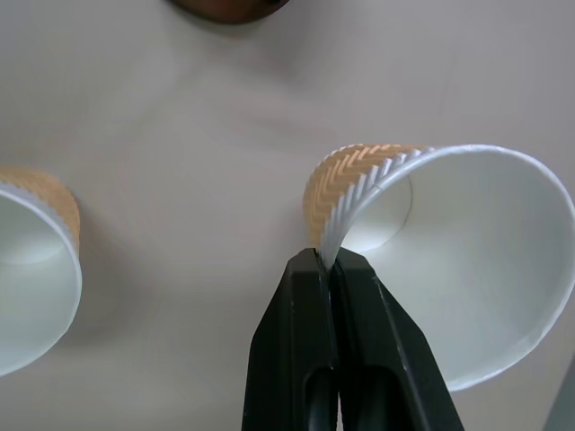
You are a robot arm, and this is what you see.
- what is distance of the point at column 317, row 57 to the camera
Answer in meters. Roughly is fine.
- I'd say 0.23 meters.
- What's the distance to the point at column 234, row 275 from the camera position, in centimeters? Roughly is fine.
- 25 centimeters or so.
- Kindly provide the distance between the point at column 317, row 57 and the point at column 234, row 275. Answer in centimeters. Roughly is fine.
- I get 16 centimeters.
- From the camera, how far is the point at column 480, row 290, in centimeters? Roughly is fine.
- It's roughly 11 centimeters from the lens.
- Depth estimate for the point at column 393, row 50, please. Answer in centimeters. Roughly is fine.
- The point at column 393, row 50 sits about 25 centimeters away.
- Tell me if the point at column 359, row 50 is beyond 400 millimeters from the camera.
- No.
